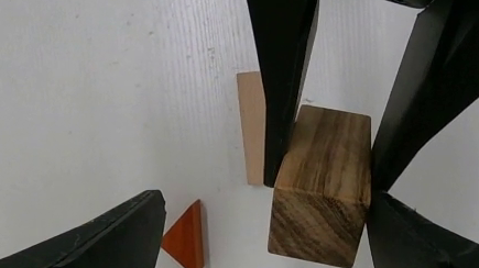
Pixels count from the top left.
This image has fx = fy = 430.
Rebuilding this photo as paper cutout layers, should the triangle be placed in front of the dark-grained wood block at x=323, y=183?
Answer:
No.
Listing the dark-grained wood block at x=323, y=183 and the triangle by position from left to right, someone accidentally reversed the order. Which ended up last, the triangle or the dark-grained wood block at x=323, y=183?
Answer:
The triangle.
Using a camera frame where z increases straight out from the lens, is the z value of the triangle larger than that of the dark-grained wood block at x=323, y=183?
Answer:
Yes.
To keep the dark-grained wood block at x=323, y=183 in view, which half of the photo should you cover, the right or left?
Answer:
Left.
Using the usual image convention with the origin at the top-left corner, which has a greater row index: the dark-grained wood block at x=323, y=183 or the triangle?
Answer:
The triangle.
